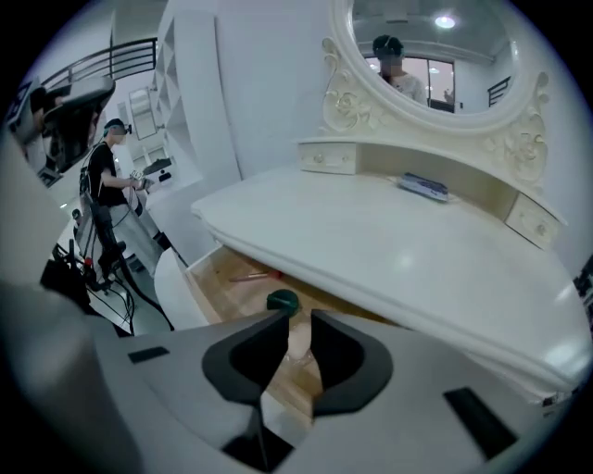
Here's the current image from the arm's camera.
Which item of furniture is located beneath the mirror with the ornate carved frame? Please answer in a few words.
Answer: The white dressing table.
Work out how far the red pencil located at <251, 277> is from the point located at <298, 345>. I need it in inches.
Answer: Roughly 6.4 in.
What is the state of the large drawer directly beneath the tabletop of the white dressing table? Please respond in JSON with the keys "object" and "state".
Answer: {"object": "large drawer", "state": "open"}
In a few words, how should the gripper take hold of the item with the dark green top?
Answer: Gently, from both sides.
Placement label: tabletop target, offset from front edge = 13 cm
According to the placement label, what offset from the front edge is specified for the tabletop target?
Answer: The specified offset from the front edge is 13 cm.
